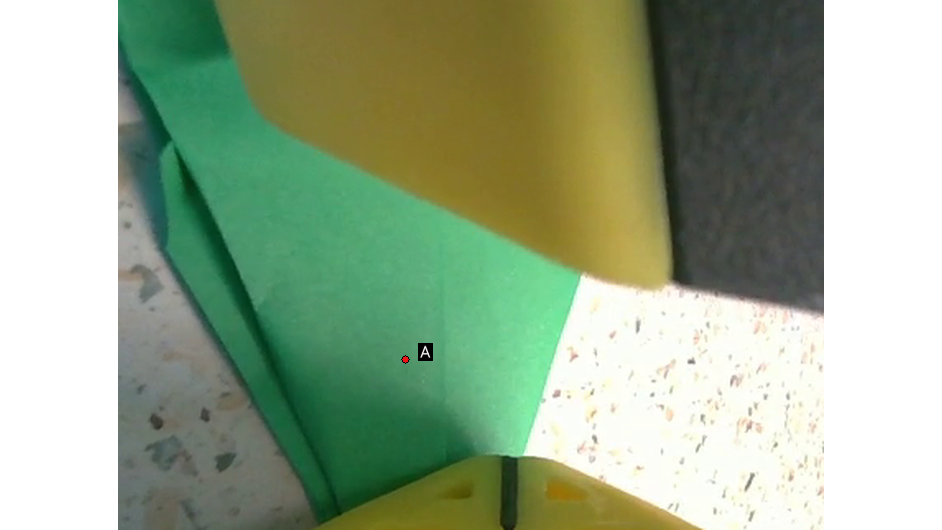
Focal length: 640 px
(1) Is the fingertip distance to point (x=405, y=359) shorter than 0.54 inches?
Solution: Nope.
